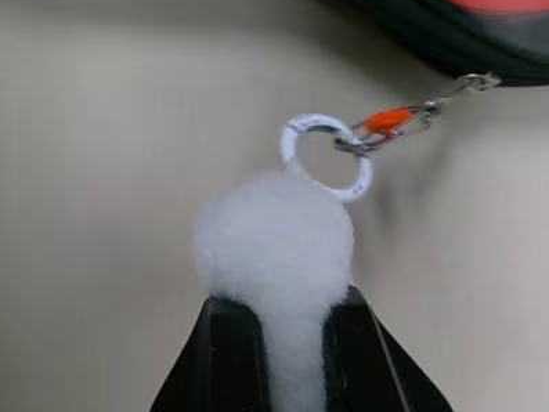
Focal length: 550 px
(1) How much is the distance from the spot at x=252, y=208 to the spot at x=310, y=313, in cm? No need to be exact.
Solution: Around 2 cm.
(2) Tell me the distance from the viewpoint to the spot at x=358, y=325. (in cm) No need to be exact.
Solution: Around 7 cm.
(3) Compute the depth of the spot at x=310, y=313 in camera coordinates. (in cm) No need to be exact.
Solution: Around 7 cm.
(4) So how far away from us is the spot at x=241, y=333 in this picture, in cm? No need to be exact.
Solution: Around 7 cm.
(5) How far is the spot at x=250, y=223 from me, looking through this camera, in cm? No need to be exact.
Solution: Around 8 cm.
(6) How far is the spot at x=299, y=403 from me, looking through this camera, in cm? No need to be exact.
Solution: Around 7 cm.
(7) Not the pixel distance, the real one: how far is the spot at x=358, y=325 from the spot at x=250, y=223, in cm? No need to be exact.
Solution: Around 2 cm.
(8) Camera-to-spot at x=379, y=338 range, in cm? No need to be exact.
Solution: Around 7 cm.
